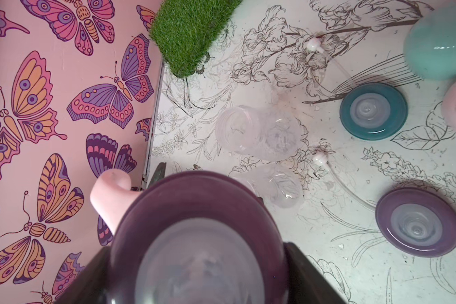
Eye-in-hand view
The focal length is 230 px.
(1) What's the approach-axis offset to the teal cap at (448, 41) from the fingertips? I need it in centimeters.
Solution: 17.3 centimeters in the pointing direction.
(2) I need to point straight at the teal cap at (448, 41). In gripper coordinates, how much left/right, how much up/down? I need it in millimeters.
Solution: Go 242 millimeters right and 59 millimeters up.
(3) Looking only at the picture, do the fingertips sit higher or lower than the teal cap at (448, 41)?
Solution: In the picture, the fingertips appear lower than the teal cap at (448, 41).
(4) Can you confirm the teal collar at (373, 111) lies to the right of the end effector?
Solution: yes
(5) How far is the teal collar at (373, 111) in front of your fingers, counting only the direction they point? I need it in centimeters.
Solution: About 19.0 centimeters along the axis.
